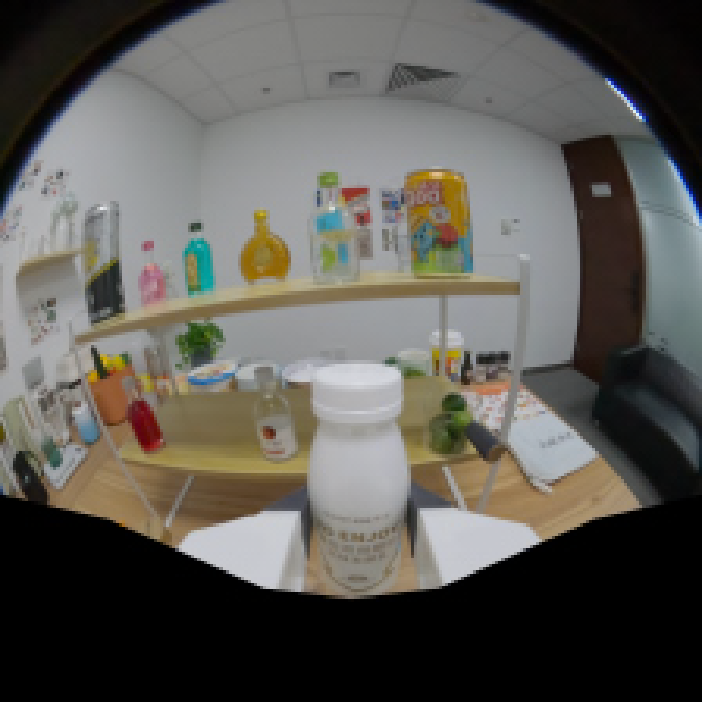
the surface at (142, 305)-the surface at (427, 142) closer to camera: surface at (142, 305)
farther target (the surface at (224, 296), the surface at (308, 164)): surface at (308, 164)
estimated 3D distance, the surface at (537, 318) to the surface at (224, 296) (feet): 9
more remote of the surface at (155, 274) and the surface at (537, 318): surface at (537, 318)
